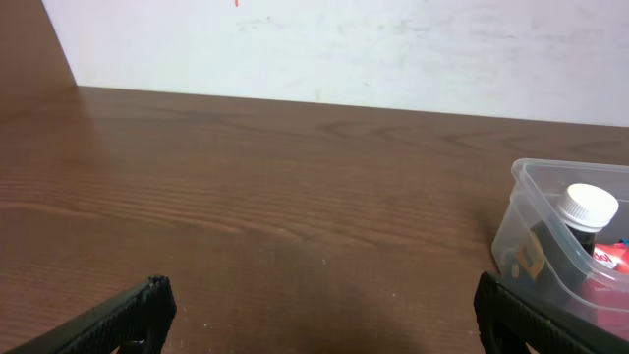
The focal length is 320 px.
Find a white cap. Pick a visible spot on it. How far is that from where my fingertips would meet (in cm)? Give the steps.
Where the fingertips would meet: pixel (314, 290), depth ≈ 9.5 cm
White cap: pixel (588, 206), depth ≈ 20.1 cm
Ahead = object depth − fingertip depth = 20.1 − 9.5 = 10.6 cm
Right of the fingertips ≈ 17.4 cm
Down from the fingertips ≈ -1.6 cm
Total distance = √(ahead² + right² + down²) = √(10.6² + 17.4² + (-1.6)²) = 20.4 cm
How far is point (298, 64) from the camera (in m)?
0.569
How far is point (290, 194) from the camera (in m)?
0.385
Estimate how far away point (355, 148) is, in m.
0.478
